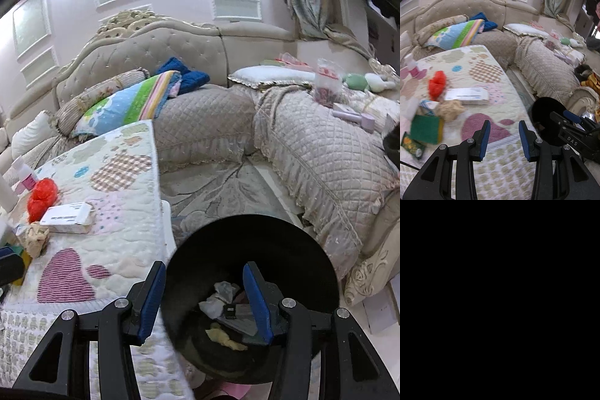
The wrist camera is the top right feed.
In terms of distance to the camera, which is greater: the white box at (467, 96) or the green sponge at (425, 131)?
the white box
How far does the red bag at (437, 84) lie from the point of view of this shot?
approximately 22.7 centimeters
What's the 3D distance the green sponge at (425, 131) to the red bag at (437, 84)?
approximately 13.2 centimeters
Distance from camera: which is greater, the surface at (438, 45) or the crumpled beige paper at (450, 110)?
the surface at (438, 45)
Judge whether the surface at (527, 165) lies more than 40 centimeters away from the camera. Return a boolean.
false
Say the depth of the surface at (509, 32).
approximately 118.9 centimeters
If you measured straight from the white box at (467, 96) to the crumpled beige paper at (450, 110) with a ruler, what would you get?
approximately 6.8 centimeters
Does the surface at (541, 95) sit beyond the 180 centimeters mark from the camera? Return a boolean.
false
